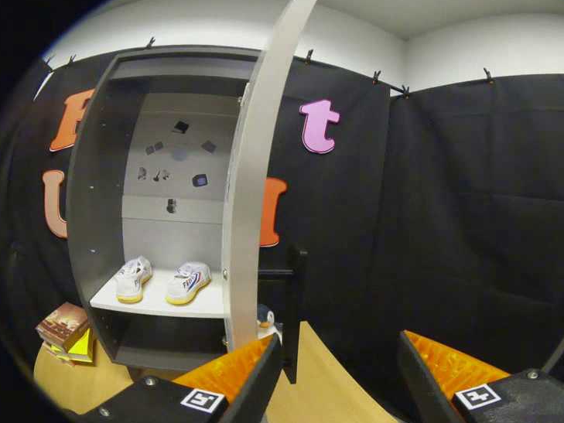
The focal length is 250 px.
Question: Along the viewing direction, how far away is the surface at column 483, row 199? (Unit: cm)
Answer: 76.3 centimetres

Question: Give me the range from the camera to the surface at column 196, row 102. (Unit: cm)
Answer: 70.0 centimetres

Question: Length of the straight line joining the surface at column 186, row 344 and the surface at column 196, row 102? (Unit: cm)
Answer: 82.4 centimetres

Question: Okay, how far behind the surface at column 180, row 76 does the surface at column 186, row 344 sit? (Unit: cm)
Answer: 14.3 centimetres

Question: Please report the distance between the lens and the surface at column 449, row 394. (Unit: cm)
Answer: 5.5 centimetres

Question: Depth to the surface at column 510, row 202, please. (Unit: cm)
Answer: 65.0 centimetres

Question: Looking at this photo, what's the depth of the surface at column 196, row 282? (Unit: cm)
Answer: 60.4 centimetres

